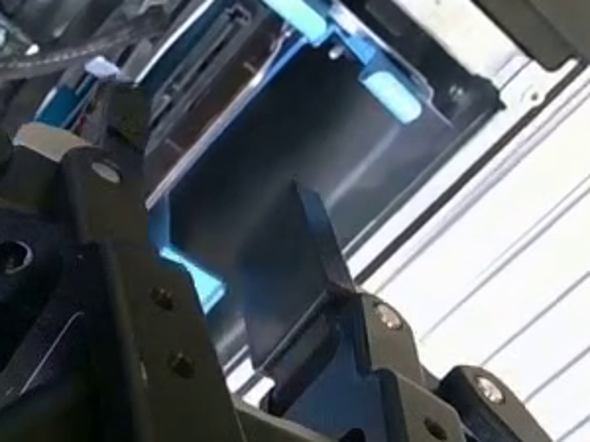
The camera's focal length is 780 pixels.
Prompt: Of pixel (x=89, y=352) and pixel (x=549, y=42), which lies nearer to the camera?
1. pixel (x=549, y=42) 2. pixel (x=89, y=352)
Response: 2

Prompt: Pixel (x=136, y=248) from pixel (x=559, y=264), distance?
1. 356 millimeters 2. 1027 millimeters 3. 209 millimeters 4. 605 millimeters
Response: 1

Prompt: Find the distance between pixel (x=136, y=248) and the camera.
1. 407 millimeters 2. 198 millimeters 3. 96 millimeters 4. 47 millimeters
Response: 3

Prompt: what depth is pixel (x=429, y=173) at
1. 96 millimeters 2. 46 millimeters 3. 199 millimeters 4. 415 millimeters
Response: 3

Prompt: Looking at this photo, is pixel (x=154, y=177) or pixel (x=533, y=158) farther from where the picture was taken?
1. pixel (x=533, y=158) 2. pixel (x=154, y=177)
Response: 1

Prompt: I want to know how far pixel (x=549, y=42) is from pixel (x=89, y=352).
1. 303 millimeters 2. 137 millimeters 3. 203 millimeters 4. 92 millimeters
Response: 2

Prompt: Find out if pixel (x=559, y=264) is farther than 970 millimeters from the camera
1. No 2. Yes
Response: 1

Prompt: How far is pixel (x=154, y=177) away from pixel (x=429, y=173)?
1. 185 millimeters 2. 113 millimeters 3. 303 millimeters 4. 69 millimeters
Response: 4

